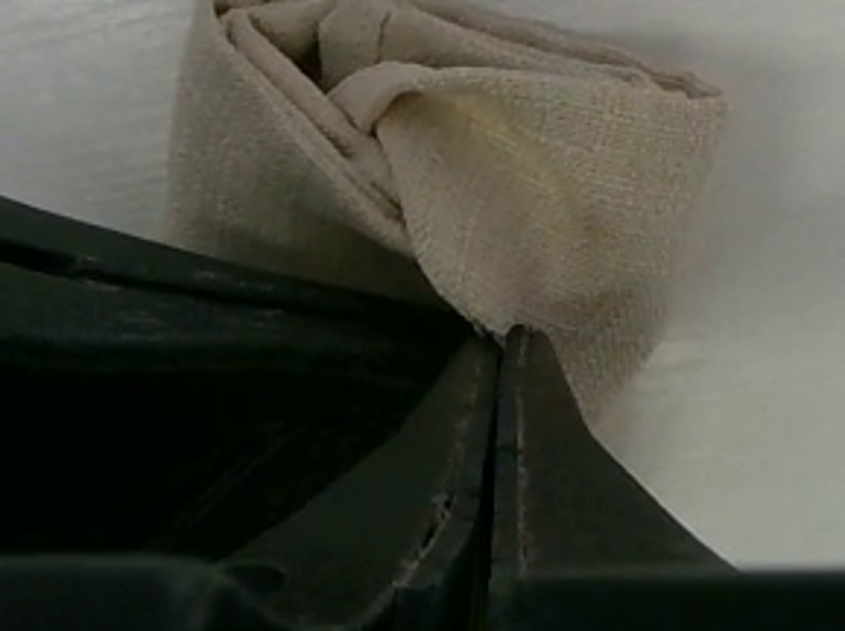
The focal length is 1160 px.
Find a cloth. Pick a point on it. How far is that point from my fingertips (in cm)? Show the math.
Where the fingertips would meet: at (506, 362), depth ~ 14.9 cm
Cloth: at (375, 138), depth ~ 15.2 cm
Forward = object depth - fingertip depth = 15.2 - 14.9 = 0.3 cm
Right of the fingertips ~ -1.7 cm
Down from the fingertips ~ -2.9 cm
Total distance = sqrt(forward**2 + right**2 + down**2) = sqrt(0.3**2 + (-1.7)**2 + (-2.9)**2) = 3.4 cm
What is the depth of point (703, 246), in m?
0.186
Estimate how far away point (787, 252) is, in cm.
18.4
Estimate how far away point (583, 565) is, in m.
0.077
